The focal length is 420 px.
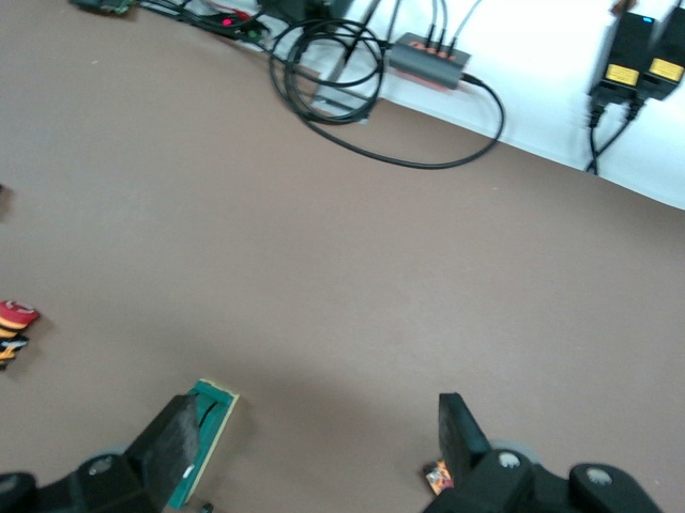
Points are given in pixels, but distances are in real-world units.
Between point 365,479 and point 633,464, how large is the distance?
27.3 centimetres

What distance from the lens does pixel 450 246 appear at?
1.573ft

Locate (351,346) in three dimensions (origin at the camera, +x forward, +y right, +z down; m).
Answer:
(0.461, 0.007, 0.099)

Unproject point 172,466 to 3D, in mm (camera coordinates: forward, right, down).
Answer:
(129, -54, 66)

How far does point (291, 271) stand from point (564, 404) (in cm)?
32.9

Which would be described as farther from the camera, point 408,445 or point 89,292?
point 89,292

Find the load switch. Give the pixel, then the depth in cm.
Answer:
(207, 440), 41.8 cm

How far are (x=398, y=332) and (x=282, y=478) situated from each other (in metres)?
0.198

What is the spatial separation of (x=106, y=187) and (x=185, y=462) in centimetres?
48.5

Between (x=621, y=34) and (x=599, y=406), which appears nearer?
(x=599, y=406)

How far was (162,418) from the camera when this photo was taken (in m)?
0.130

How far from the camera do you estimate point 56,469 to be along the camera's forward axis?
17.75 inches

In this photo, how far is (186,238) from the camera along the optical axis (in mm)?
501

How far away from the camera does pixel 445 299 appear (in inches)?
18.36

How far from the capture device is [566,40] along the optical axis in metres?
0.529

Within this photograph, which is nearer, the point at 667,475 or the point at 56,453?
the point at 667,475

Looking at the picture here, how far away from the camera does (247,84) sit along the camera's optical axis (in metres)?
0.544

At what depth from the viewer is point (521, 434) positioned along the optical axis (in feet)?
1.413
